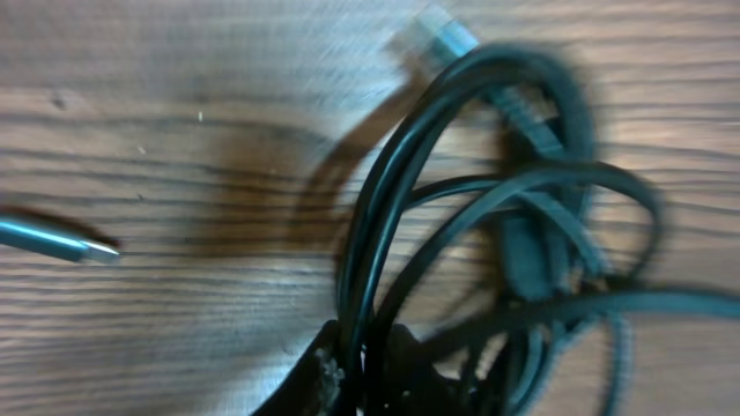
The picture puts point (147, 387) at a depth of 121 mm.
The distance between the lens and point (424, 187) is 127 mm.
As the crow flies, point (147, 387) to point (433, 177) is 116 mm.
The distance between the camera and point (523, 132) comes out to 127 mm.
